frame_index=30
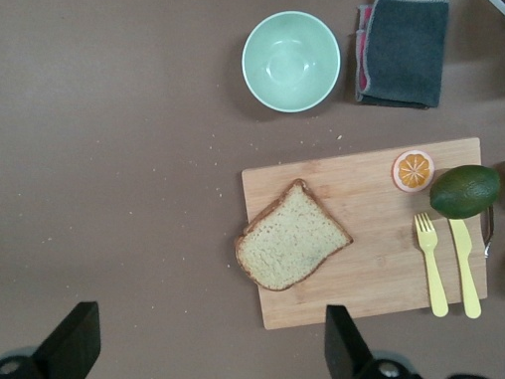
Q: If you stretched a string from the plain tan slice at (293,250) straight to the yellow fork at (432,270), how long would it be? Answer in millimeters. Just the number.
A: 203
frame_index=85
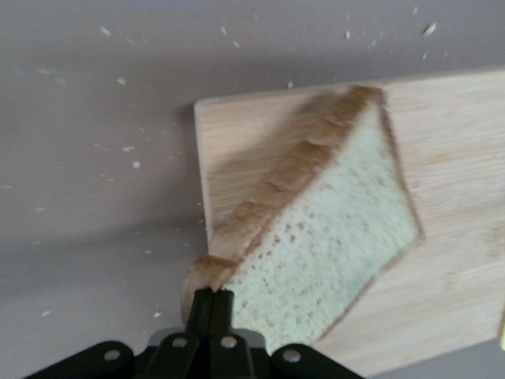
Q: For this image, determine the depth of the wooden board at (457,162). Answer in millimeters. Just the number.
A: 250
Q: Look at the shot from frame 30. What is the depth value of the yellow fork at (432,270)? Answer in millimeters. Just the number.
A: 558
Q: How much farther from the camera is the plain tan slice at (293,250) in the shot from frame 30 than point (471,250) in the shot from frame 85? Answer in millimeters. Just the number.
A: 244
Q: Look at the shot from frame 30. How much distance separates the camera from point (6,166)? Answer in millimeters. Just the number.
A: 528
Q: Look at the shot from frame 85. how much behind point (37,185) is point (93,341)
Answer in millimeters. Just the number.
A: 51
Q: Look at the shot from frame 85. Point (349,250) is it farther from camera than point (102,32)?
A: Yes.
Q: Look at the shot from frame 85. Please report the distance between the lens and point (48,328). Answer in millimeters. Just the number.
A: 233
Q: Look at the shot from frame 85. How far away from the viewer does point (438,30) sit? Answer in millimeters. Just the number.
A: 222
